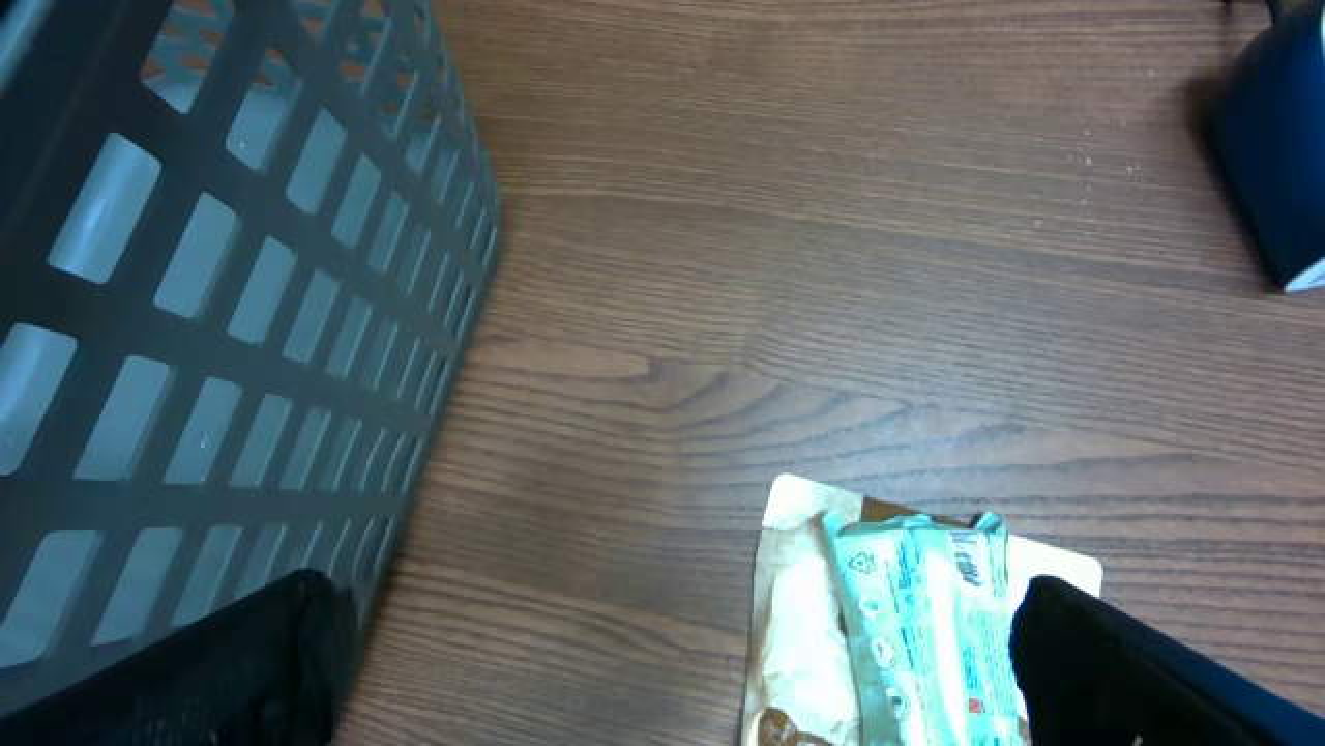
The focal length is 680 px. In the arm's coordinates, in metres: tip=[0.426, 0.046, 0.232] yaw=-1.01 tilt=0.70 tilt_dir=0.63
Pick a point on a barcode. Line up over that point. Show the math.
Barcode: at (963, 539)
Spot straight below the gripper: (693, 563)
Gap right in the picture ≈ 0.119 m
Gap up in the picture ≈ 0.011 m
Picture right, in the arm's axes = (cos(yaw), sin(yaw)) = (cos(-1.01), sin(-1.01)) = (0.532, -0.847)
Picture up, in the arm's axes = (-sin(yaw), cos(yaw)) = (0.847, 0.532)
Move = gap right × picture right + gap up × picture up = 0.119 × (0.532, -0.847) + 0.011 × (0.847, 0.532) = (0.073, -0.095) m
Target = tip + move = (0.426, 0.046) + (0.073, -0.095) = (0.499, -0.049) m
Length of the move = √(0.073² + (-0.095)²) = 0.120 m
Lined up before moving (within 0.02 m)? 0.120 ≥ 0.02, so no
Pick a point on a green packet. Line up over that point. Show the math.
Green packet: at (918, 568)
Spot straight below the gripper: (693, 563)
Gap right in the picture ≈ 0.097 m
Gap up in the picture ≈ 0.000 m
Picture right, in the arm's axes = (cos(yaw), sin(yaw)) = (cos(-1.01), sin(-1.01)) = (0.532, -0.847)
Picture up, in the arm's axes = (-sin(yaw), cos(yaw)) = (0.847, 0.532)
Move = gap right × picture right + gap up × picture up = 0.097 × (0.532, -0.847) + 0.000 × (0.847, 0.532) = (0.052, -0.082) m
Target = tip + move = (0.426, 0.046) + (0.052, -0.082) = (0.478, -0.036) m
Length of the move = √(0.052² + (-0.082)²) = 0.097 m
Lined up before moving (within 0.02 m)? 0.097 ≥ 0.02, so no
